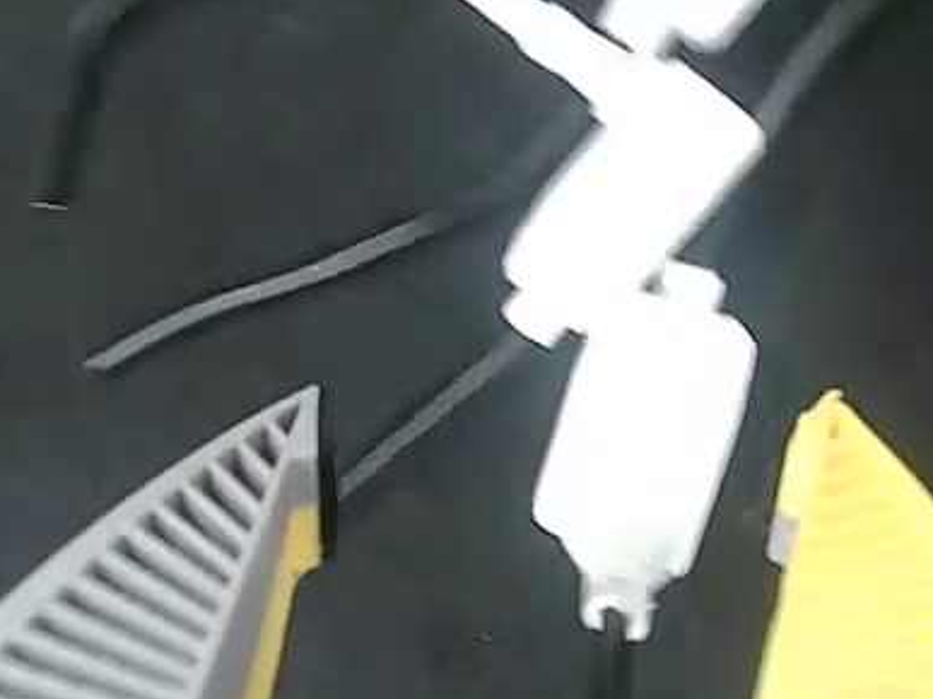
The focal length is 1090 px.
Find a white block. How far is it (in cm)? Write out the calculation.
Pixel: (647, 437)
Edges: (558, 419), (723, 474)
Size in the image = sqrt((723 - 558)^2 + (474 - 419)^2) = 174 px
Physical size: about 3.1 cm
Distance from the camera = focal length * physical size / size in the image = 1090 * 3.1 / 174 = 19.4 cm
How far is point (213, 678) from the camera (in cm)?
8.8
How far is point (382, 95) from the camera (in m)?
0.222
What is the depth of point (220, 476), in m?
0.111
